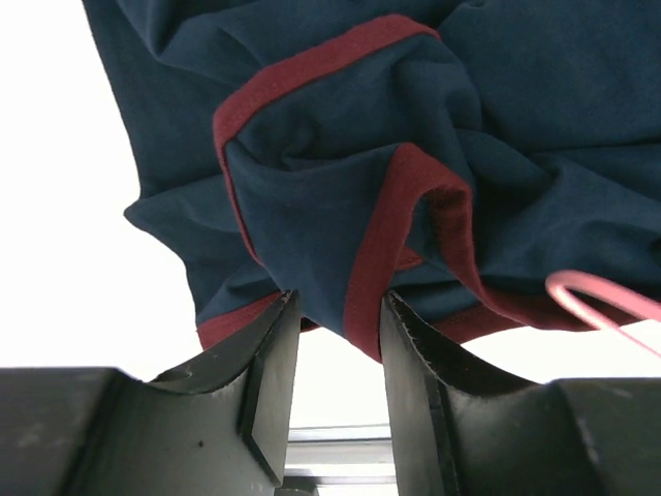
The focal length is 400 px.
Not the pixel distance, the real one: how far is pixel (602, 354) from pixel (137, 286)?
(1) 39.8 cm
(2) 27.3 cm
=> 2
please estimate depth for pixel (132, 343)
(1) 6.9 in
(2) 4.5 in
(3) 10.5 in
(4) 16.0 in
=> 3
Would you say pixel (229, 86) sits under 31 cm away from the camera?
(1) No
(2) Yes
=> 2
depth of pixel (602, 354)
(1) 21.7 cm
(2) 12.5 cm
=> 1
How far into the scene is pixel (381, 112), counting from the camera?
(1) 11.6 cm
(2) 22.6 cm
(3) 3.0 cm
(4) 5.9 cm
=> 1
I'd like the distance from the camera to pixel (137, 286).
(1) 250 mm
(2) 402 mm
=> 1
